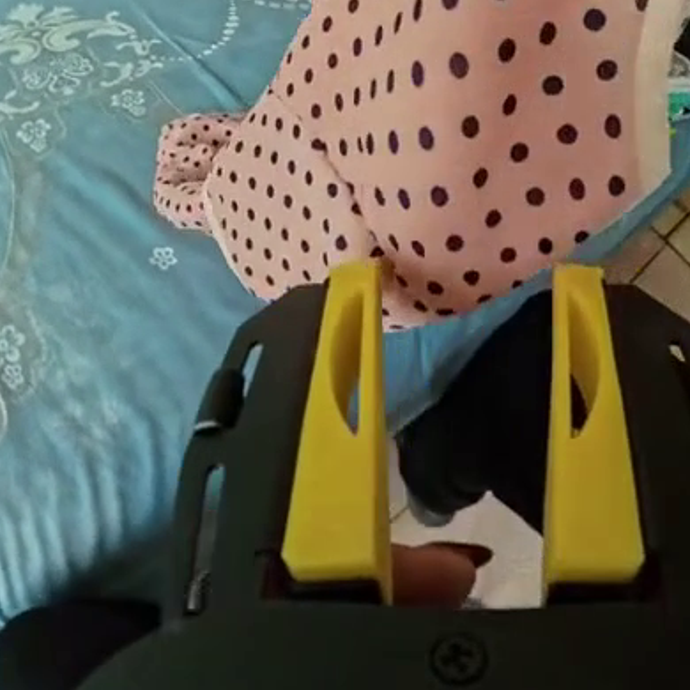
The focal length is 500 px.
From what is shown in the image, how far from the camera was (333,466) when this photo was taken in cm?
7.9

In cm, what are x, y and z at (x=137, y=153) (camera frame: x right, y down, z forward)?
(-22.6, -19.1, 48.4)

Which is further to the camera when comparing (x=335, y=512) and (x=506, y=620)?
(x=335, y=512)

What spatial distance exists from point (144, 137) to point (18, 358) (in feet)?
0.873

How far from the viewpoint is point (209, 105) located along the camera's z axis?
0.531 m

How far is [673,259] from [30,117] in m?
1.772

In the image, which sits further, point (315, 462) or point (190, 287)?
point (190, 287)

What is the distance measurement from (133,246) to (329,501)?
42.5 cm

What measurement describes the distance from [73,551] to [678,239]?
69.61 inches

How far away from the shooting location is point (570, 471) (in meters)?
0.071

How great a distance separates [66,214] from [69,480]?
248 millimetres

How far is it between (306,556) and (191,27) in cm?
75.8

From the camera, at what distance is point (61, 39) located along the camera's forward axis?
1.817 ft

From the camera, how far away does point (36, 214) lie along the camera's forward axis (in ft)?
1.418

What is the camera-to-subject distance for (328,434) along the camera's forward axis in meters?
0.083

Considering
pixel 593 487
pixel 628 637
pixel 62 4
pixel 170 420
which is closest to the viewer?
pixel 628 637

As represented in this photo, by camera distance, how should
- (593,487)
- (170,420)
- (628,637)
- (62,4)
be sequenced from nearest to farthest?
(628,637) → (593,487) → (170,420) → (62,4)

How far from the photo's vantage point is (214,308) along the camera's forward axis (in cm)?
42.2

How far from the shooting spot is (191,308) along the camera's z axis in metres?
0.418

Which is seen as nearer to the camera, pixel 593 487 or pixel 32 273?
pixel 593 487

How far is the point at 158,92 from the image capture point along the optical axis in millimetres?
529

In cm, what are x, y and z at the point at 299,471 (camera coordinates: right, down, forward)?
(-0.8, 2.0, 7.9)

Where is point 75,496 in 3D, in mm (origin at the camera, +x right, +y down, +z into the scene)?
(-196, 110, 332)
